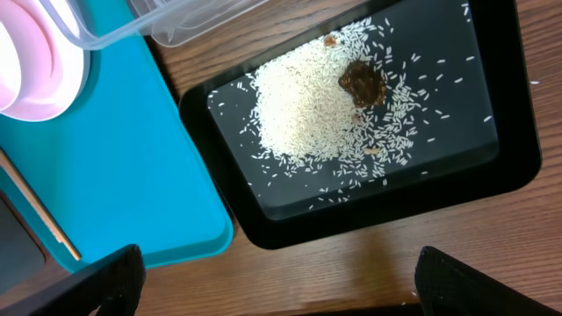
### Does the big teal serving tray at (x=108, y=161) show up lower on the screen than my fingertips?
No.

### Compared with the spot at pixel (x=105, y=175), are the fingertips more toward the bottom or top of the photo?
Bottom.

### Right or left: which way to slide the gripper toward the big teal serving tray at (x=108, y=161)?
Left.

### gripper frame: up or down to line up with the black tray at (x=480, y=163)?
Down.

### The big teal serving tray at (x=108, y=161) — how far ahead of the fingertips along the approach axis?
0.243 m.

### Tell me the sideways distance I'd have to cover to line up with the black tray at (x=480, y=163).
Right: 0.192 m.

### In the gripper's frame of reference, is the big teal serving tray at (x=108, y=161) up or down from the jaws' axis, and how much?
Down: 0.080 m.

